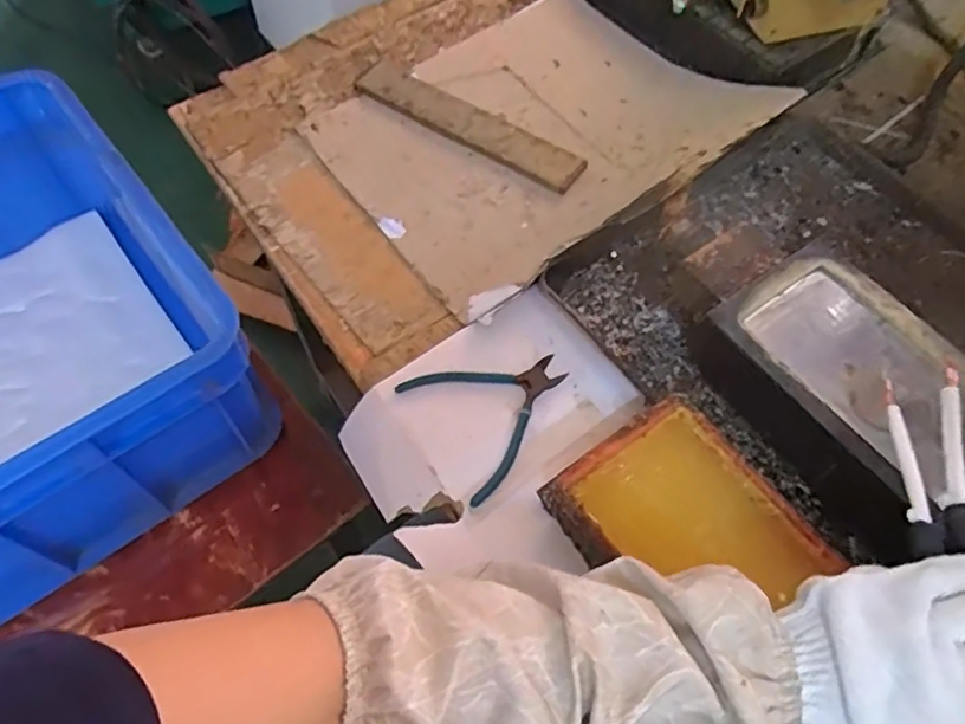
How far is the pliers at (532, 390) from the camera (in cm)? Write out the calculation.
Edge pixels: (553, 354), (470, 507)
Actual size across the line of sight ≈ 15.1 cm
Size in the image = √((553 - 470)² + (507 - 354)²) = 174 px
Focal length ≈ 680 px
Depth = focal length · actual size / size in the image = 680 · 15.1 / 174 = 59.0 cm
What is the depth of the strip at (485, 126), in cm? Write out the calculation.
Edge pixels: (366, 72), (576, 178)
Actual size across the line of sight ≈ 27.5 cm
Size in the image = √((576 - 366)² + (178 - 72)²) = 235 px
Depth = focal length · actual size / size in the image = 680 · 27.5 / 235 = 79.6 cm
